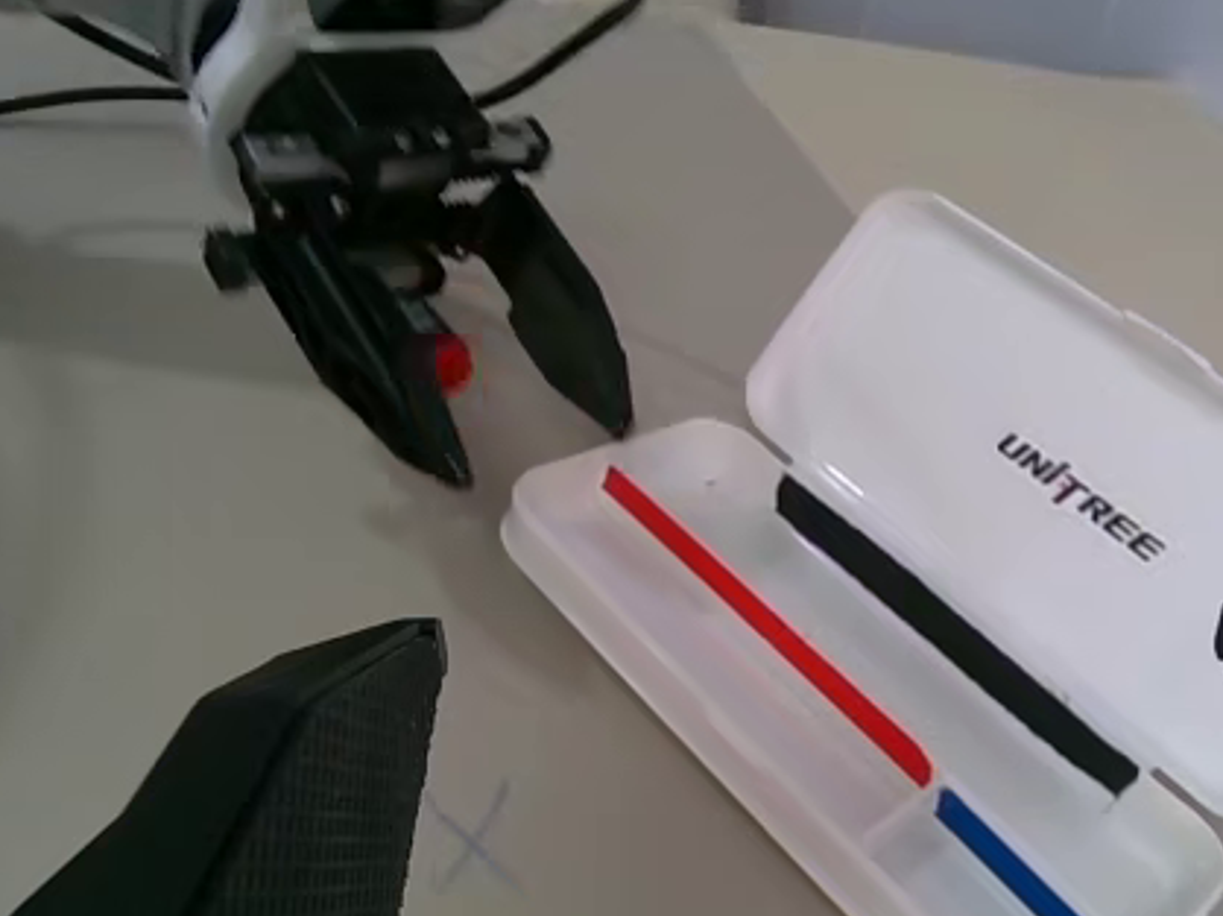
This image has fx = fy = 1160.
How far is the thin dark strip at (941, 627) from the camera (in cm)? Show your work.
Real size ≈ 12.1 cm
Edge pixels: (780, 489), (1127, 785)
Size in pixels = sqrt((1127 - 780)^2 + (785 - 489)^2) = 456 px
Depth = focal length * real size / size in pixels = 1160 * 12.1 / 456 = 30.8 cm
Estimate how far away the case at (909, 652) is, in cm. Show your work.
Real size ≈ 14.9 cm
Edge pixels: (760, 822), (1179, 345)
Size in pixels = sqrt((1179 - 760)^2 + (822 - 345)^2) = 635 px
Depth = focal length * real size / size in pixels = 1160 * 14.9 / 635 = 27.2 cm
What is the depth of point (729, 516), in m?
0.352
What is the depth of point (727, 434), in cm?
37.2
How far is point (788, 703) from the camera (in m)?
0.294
